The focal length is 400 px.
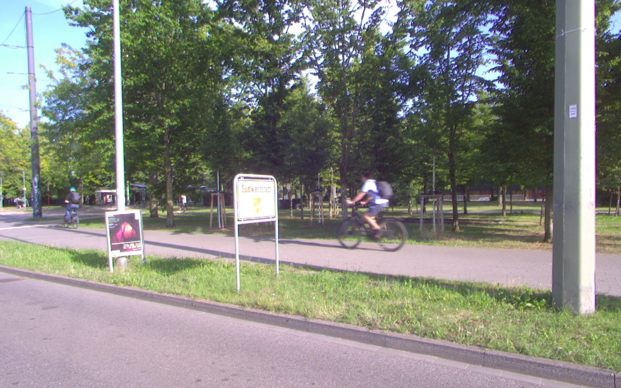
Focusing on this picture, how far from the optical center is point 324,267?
7553 mm

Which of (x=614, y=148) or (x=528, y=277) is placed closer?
(x=528, y=277)

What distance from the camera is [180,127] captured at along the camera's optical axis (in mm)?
18567

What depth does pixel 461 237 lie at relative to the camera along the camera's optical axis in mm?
11281

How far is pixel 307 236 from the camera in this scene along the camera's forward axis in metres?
12.7

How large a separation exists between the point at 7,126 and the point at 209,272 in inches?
1874

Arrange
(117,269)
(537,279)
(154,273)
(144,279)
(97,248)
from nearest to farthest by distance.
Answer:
(537,279) < (144,279) < (154,273) < (117,269) < (97,248)

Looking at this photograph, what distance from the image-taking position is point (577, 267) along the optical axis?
14.7 ft

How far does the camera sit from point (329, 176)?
2382cm

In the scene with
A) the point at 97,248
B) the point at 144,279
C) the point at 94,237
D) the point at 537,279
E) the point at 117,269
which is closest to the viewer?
the point at 537,279

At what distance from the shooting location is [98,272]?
8.12 m

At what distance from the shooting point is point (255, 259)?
8.76 metres

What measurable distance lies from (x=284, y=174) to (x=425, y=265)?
337 inches

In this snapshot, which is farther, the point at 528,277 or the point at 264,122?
the point at 264,122

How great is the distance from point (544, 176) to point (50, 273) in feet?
37.4

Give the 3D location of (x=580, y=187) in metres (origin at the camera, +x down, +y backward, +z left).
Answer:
(-0.07, -4.47, -3.09)

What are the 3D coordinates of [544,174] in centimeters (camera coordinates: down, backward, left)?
(-46, -952, -567)

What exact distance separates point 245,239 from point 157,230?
584cm

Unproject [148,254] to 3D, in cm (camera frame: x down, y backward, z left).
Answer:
(137, -948, 380)

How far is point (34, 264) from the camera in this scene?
9416 mm

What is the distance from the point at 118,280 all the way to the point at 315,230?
8.26 metres

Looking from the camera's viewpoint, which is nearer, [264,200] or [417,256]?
[264,200]

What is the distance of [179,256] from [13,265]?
154 inches
